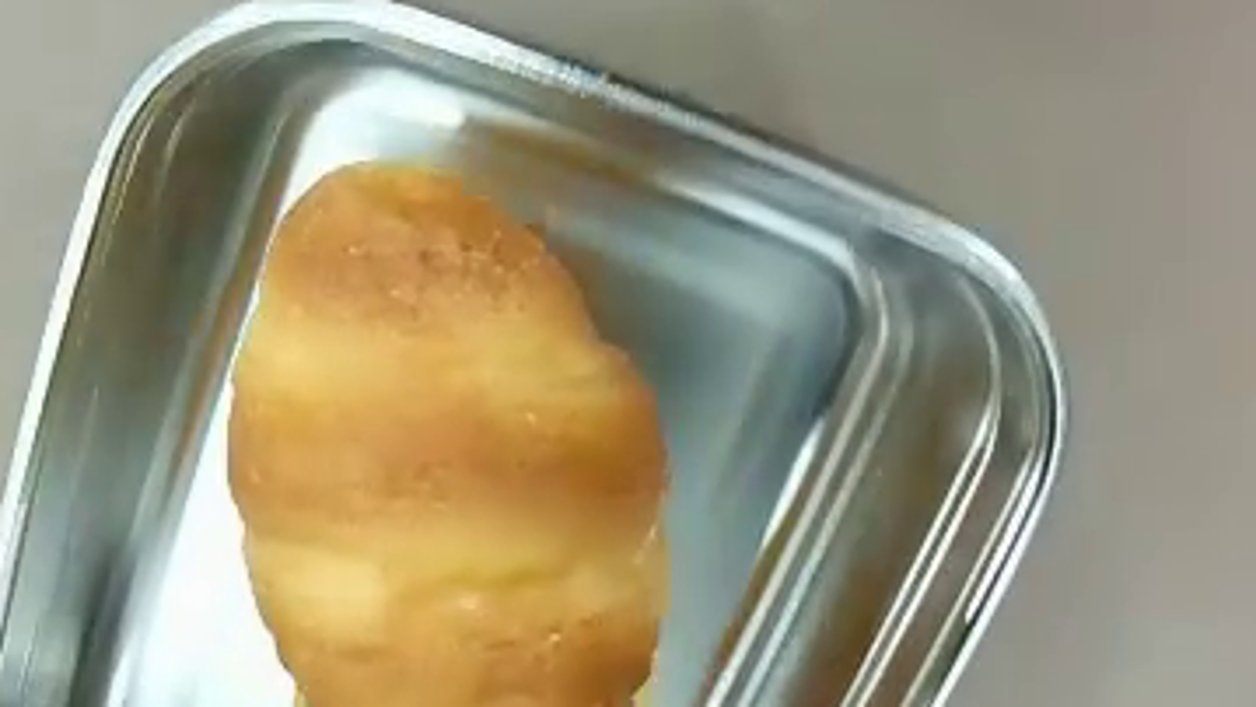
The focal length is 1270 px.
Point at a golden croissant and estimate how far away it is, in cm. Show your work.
Location: (446, 453)
Opposite edges: (291, 668), (665, 590)
Span in the image = sqrt((665 - 291)^2 + (668 - 590)^2) = 382 px
True span ≈ 3.5 cm
Distance = focal length * true span / span in the image = 1270 * 3.5 / 382 = 11.6 cm
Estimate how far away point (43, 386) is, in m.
0.16
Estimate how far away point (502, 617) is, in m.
0.11
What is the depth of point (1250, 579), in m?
0.21
